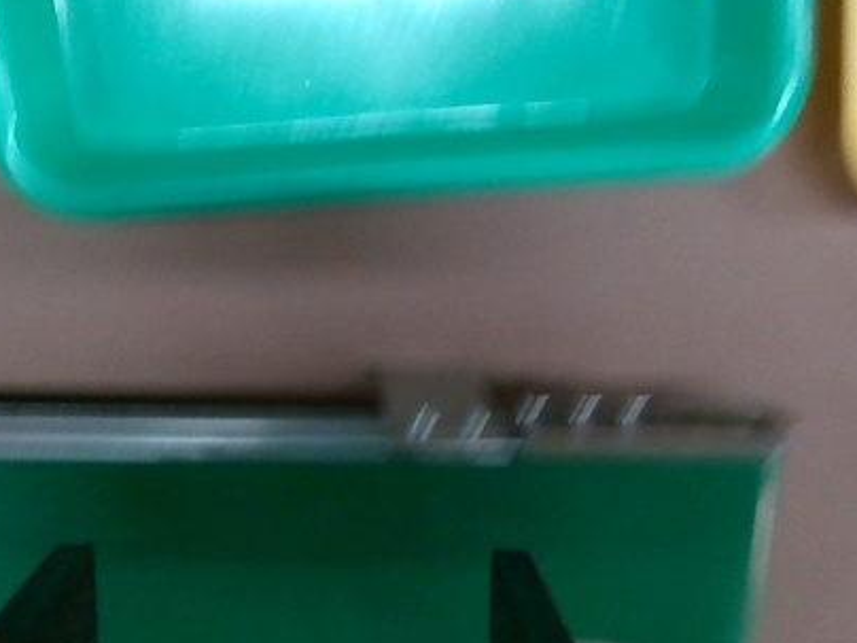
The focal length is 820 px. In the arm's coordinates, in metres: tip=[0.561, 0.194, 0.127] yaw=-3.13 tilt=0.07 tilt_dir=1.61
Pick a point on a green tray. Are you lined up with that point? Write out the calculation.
Green tray: pixel (223, 9)
Spot straight below the gripper: (311, 460)
Gap right in the image ~ -0.029 m
Gap up in the image ~ 0.127 m
Image right, in the arm's axes = (cos(yaw), sin(yaw)) = (cos(-3.13), sin(-3.13)) = (-1.000, -0.012)
Image up, in the arm's axes = (-sin(yaw), cos(yaw)) = (0.012, -1.000)
Move = gap right * image right + gap up * image up = -0.029 * (-1.000, -0.012) + 0.127 * (0.012, -1.000) = (0.031, -0.127) m
Goal = tip + move = (0.561, 0.194) + (0.031, -0.127) = (0.592, 0.067) m
Length of the move = sqrt(0.031**2 + (-0.127)**2) = 0.131 m
Lined up (within 0.02 m)? 0.131 >= 0.02, so no
